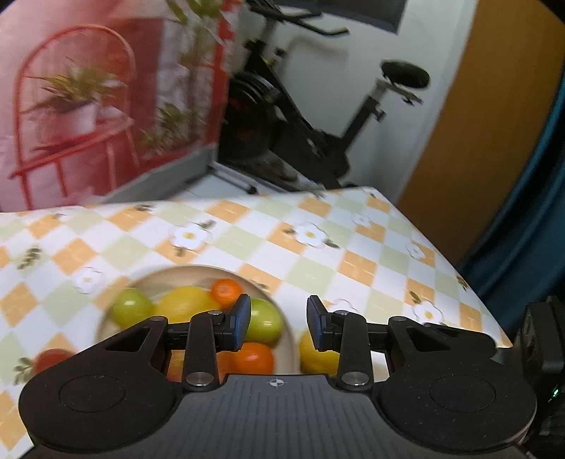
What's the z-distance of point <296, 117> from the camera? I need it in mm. It's roughly 1107 millimeters from the lens.
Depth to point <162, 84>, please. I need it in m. Roughly 0.770 meters.
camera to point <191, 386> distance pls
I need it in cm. Maybe 5.9 centimeters.
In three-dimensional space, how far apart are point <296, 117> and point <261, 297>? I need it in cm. Close to 103.3 centimeters.
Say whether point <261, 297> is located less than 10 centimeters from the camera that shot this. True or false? False
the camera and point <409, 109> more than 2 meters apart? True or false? False
